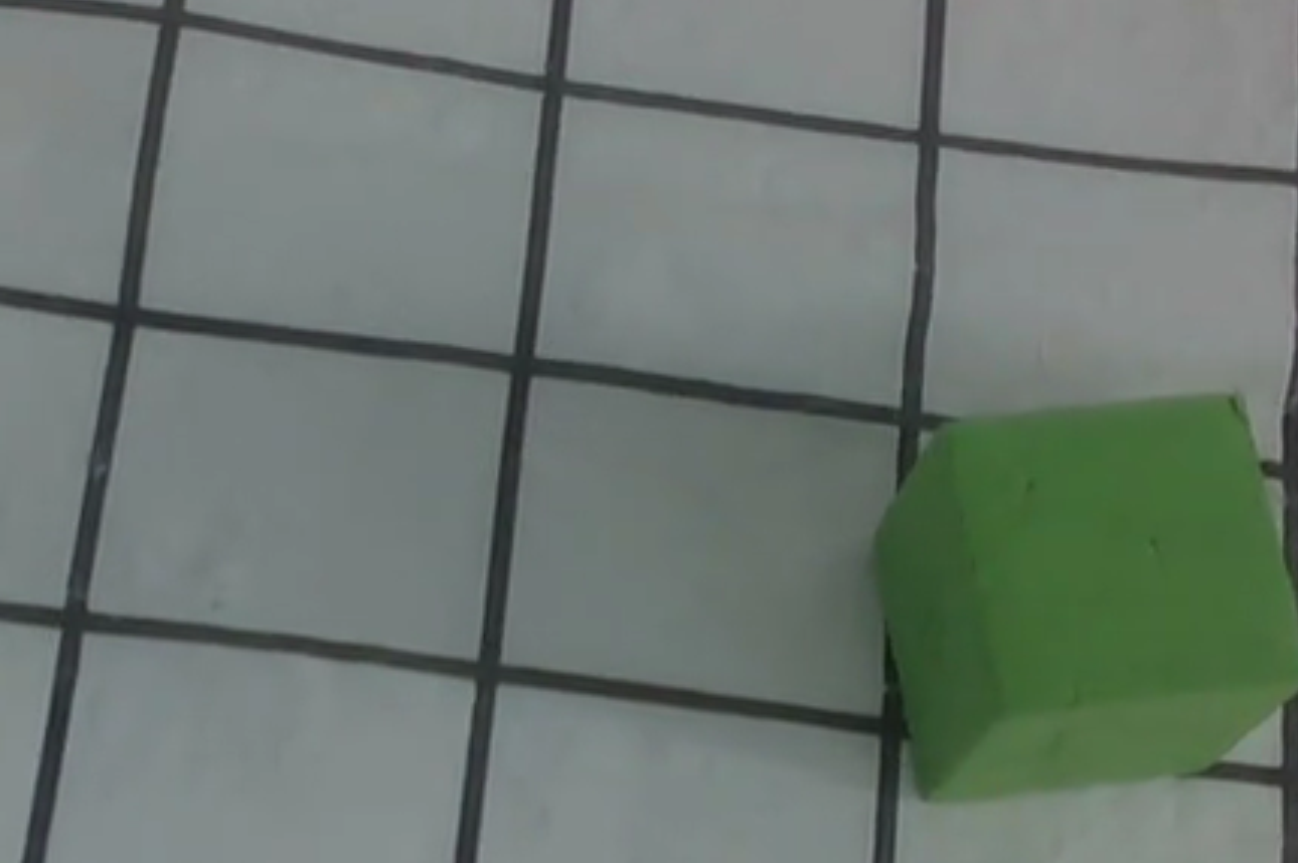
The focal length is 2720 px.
**Question:** Planning a pinch grasp: is the green cube @ 1088,601 narrower than the 0.1 m finger gap? Write 1 for yes and 0 for no.
**Answer:** 1

**Question:** Along the viewing direction, how far away is the green cube @ 1088,601? Tell me briefly.
**Answer:** The distance between the lens and the green cube @ 1088,601 is 0.287 m.

